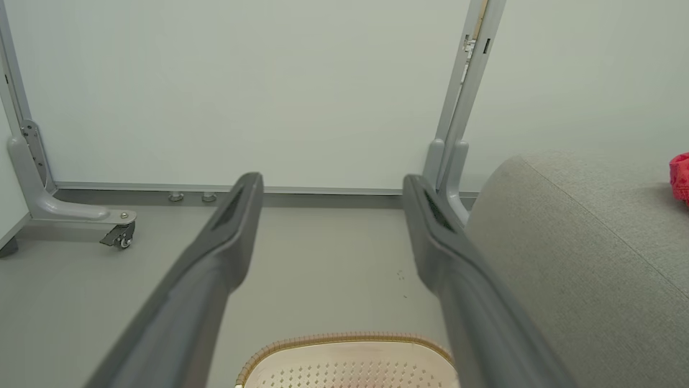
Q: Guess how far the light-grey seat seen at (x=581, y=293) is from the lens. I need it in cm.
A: Its depth is about 49.6 centimeters.
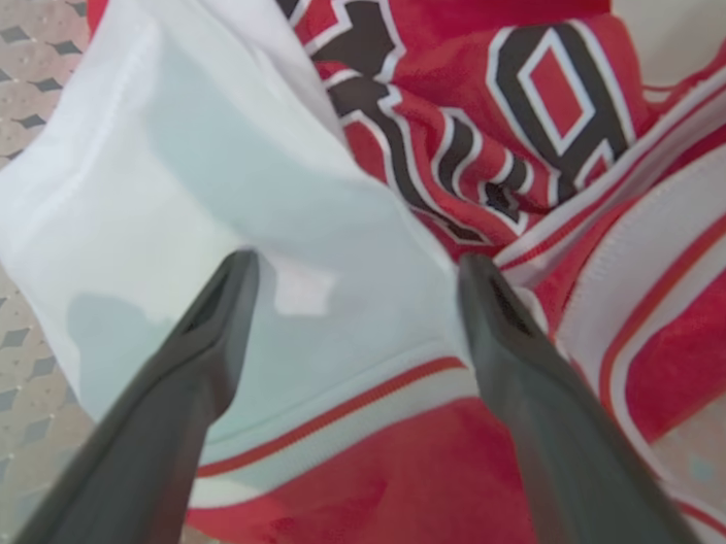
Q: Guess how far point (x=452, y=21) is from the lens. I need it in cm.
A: Its depth is about 12.2 centimeters.
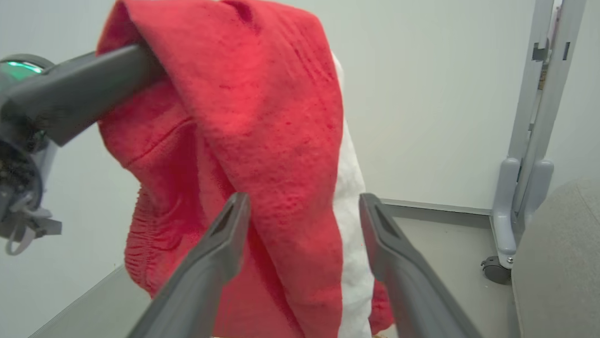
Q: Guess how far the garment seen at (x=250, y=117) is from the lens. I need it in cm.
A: Its depth is about 12.2 centimeters.
